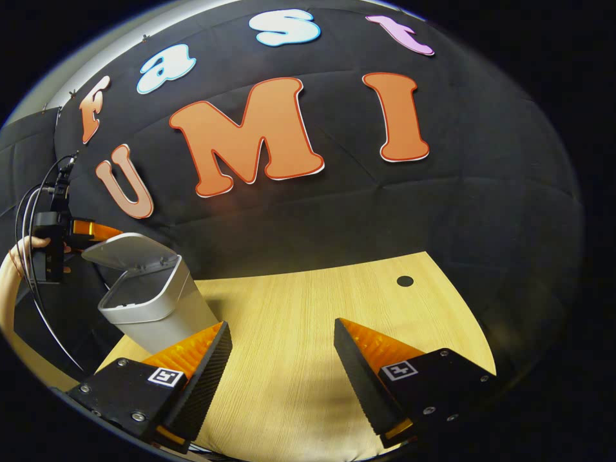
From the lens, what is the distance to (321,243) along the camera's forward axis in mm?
700

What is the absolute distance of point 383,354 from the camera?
87 mm

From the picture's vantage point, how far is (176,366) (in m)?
0.07

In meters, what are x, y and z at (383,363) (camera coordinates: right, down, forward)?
(0.041, 0.073, 0.079)

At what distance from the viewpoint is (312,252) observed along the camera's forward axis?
723mm

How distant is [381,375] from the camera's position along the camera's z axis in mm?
66

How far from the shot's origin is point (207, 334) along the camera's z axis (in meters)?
0.11

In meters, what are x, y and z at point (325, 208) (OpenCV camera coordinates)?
(0.052, -0.076, 0.621)

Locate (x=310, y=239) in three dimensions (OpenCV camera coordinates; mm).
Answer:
(8, 31, 685)

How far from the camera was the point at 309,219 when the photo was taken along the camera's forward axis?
63.9 cm

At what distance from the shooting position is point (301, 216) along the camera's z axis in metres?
0.63

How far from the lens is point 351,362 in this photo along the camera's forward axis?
3.86 inches
